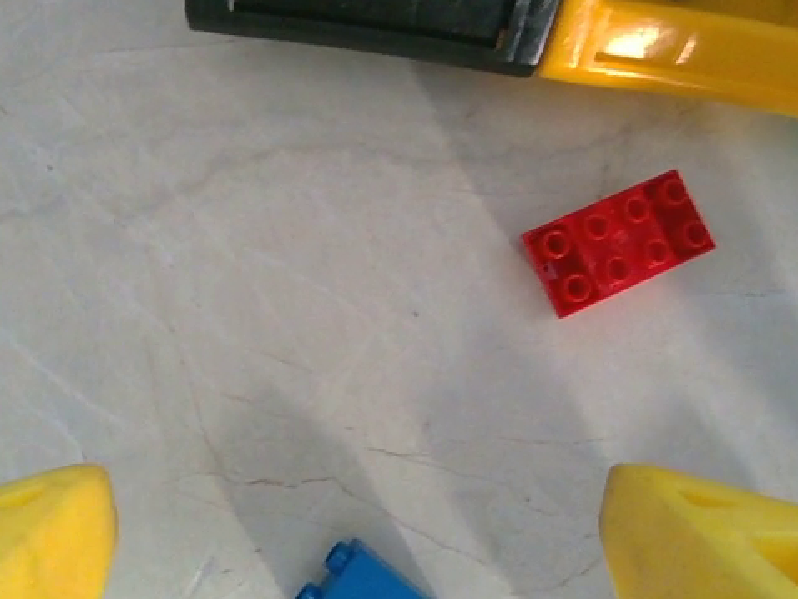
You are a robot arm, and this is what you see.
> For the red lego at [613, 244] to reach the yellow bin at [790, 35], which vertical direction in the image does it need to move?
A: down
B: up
B
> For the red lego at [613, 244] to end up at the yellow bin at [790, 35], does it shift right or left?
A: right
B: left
A
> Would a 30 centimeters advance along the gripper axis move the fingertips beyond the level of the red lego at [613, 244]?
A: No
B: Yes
B
